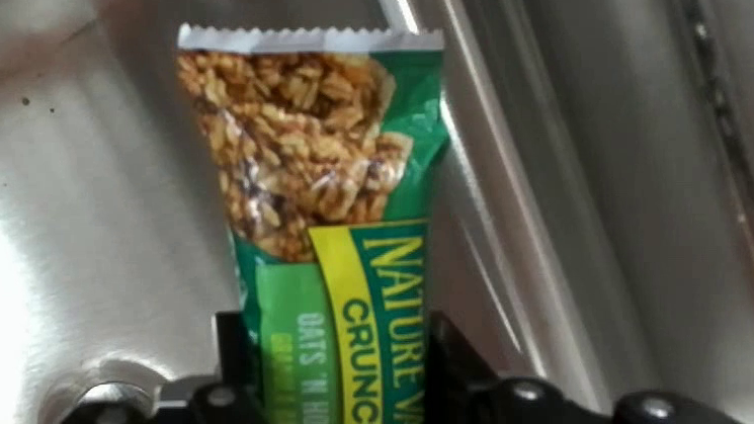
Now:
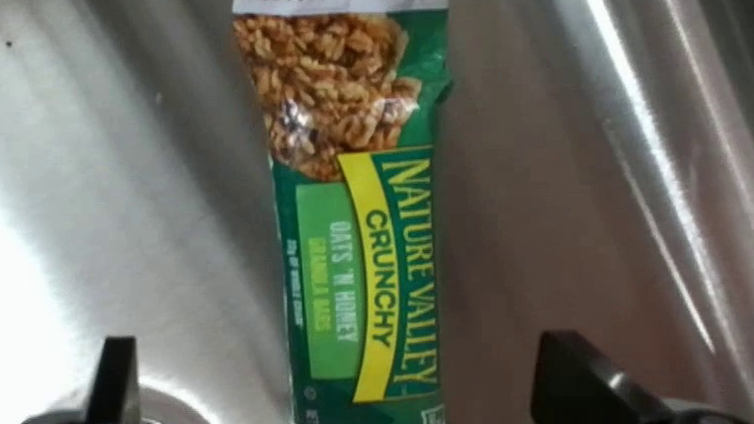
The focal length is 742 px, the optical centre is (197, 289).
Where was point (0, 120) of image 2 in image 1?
[37, 166]
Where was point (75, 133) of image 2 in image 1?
[90, 178]
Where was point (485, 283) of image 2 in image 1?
hidden
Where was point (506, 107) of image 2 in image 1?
hidden
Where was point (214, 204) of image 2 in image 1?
[184, 235]
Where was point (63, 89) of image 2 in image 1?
[83, 147]
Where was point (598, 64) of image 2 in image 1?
[450, 159]
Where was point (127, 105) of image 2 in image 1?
[127, 162]
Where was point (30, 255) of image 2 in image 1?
[52, 261]
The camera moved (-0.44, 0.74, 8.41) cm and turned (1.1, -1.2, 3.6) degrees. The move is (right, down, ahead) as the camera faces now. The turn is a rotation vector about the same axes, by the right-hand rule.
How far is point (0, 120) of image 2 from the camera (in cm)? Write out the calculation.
In image 1: (37, 166)
Lens distortion: small
Corrected for the turn = (37, 166) rotated by (-1.1, 1.2, -3.6) degrees = (47, 191)
Disparity in y = 191 - 120 = 71 px
Pixels from centre = 191 - 289 = -98 px
Depth = (focal length * move down - pixels from centre * move ahead) / disparity = (742 * 0.74 - (-98) * 8.41) / 71 = (549.08 - (-824.18)) / 71 = 1373.26 / 71 = 19.3 cm
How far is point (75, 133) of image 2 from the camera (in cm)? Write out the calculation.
In image 1: (90, 178)
Lens distortion: small
Corrected for the turn = (90, 178) rotated by (-1.1, 1.2, -3.6) degrees = (100, 199)
Disparity in y = 199 - 133 = 66 px
Pixels from centre = 199 - 289 = -90 px
Depth = (focal length * move down - pixels from centre * move ahead) / disparity = (742 * 0.74 - (-90) * 8.41) / 66 = (549.08 - (-756.9)) / 66 = 1305.98 / 66 = 19.8 cm
